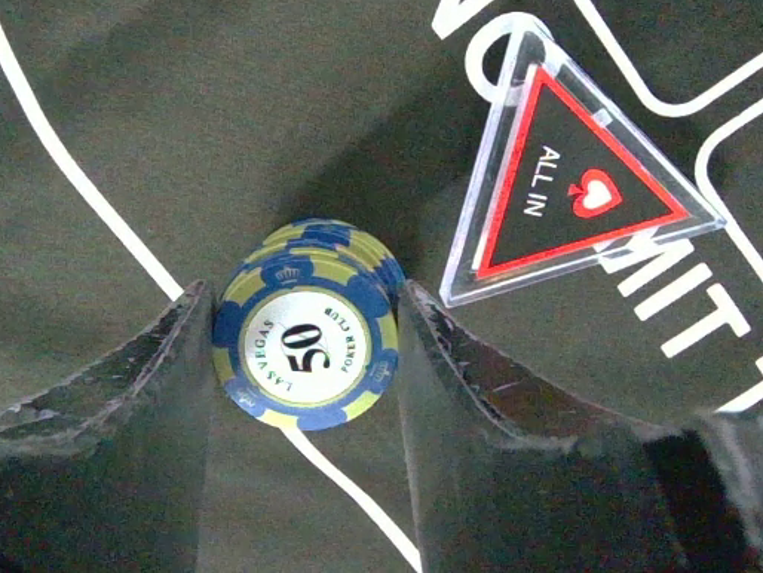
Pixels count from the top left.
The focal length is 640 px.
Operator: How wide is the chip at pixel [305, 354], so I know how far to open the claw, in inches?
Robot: roughly 1.2 inches
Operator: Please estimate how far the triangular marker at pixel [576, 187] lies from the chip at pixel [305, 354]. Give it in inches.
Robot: roughly 3.0 inches
